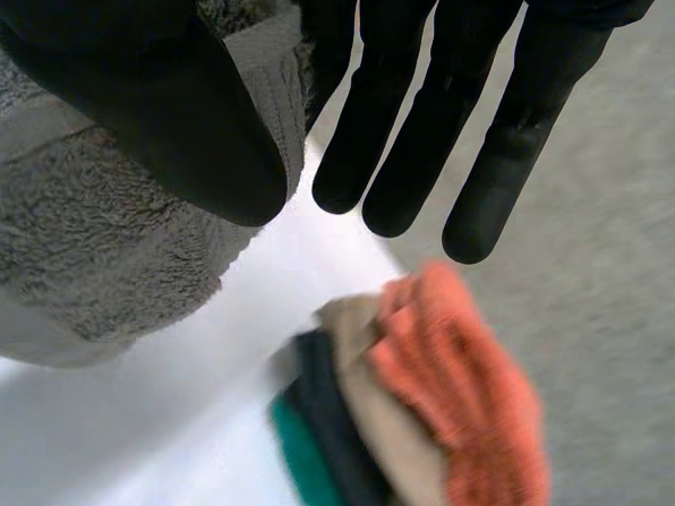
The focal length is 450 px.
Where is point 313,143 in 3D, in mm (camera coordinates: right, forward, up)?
(-41, 741, 183)

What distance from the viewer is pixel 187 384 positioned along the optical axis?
34.1cm

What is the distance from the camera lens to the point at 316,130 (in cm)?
73.7

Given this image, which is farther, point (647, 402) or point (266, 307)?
point (647, 402)

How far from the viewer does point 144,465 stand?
29.0 centimetres

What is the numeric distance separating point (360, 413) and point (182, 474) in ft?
0.425

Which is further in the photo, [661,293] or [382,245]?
[382,245]

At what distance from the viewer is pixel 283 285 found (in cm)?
49.0

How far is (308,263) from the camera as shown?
54.8cm

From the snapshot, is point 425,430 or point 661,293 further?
point 661,293

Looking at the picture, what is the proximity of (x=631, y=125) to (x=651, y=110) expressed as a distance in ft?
0.084

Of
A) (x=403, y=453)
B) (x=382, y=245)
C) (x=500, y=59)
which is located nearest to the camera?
(x=403, y=453)

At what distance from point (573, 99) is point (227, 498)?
23.62 inches

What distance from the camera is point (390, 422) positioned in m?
0.312

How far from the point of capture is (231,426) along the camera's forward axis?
1.154 feet

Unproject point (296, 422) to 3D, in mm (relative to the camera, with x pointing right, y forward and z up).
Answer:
(-34, 364, -138)

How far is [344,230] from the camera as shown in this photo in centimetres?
66.9

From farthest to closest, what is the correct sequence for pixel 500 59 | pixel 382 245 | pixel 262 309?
pixel 382 245
pixel 500 59
pixel 262 309

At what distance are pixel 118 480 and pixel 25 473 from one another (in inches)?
2.04

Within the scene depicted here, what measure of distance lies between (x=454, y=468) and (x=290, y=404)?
0.138 m

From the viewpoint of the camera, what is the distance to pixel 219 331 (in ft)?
1.278

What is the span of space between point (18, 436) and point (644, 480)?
2.677 ft

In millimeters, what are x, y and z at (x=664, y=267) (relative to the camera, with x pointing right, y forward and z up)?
(433, 592, -20)
